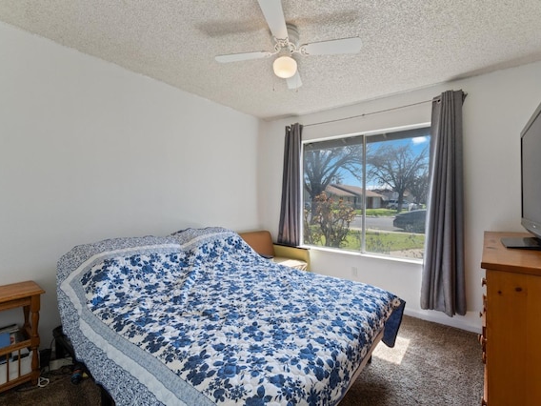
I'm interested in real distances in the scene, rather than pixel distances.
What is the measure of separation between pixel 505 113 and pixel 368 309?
2341 mm

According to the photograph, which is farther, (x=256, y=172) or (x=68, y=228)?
(x=256, y=172)

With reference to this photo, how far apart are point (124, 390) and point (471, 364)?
2.44 meters

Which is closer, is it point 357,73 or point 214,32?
point 214,32

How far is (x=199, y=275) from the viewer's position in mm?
2170

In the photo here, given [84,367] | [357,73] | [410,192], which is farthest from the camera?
[410,192]

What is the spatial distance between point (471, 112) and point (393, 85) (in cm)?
82

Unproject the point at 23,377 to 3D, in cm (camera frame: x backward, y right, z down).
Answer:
(-182, -168, 119)

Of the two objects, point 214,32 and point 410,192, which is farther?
point 410,192

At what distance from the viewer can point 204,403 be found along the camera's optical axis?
2.95ft

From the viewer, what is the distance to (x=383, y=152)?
3.12 m

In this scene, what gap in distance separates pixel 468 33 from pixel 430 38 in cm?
25

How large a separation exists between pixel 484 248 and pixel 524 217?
87 centimetres

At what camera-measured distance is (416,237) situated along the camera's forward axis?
2.89 metres

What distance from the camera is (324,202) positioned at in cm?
366

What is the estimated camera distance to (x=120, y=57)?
7.77 ft

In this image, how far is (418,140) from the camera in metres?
2.86

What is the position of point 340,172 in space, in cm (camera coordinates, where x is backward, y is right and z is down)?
(-350, 100, -42)

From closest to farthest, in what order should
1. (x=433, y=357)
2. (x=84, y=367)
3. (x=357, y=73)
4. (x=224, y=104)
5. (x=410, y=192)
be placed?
(x=84, y=367)
(x=433, y=357)
(x=357, y=73)
(x=410, y=192)
(x=224, y=104)

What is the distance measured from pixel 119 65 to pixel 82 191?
1.26m

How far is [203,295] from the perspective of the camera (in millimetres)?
1790

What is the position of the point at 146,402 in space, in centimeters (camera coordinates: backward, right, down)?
(-107, -51, 83)

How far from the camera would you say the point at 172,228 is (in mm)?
2946
